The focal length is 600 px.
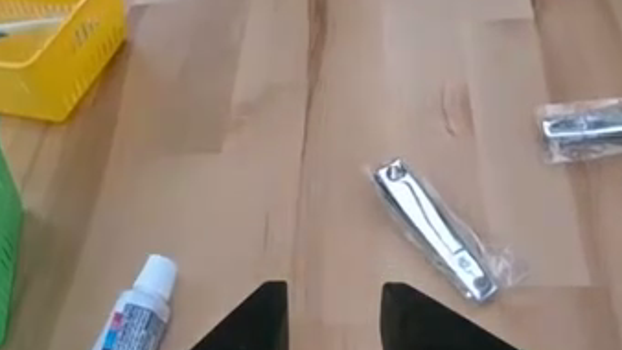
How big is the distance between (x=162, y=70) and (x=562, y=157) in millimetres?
245

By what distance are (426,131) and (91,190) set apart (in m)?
0.188

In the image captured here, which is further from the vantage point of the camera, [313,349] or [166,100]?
[166,100]

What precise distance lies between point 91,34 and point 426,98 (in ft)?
0.680

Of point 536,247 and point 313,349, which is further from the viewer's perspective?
point 536,247

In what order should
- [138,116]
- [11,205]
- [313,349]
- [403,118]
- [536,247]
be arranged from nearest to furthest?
1. [313,349]
2. [536,247]
3. [11,205]
4. [403,118]
5. [138,116]

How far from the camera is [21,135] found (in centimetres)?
36.4

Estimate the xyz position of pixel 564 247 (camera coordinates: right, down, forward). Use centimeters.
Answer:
(11.4, 3.3, 27.3)

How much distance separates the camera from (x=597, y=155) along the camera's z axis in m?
0.305

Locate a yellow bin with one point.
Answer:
(39, 48)

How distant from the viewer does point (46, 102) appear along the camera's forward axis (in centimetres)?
34.7

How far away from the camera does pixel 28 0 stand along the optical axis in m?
0.416

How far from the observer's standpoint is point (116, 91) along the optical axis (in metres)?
0.381

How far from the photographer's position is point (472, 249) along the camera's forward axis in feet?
0.889

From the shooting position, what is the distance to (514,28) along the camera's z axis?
37.7 cm

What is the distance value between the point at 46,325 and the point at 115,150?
11.3 centimetres

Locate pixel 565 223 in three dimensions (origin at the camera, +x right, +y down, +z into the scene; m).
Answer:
(0.118, 0.023, 0.281)

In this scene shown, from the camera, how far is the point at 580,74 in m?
0.344
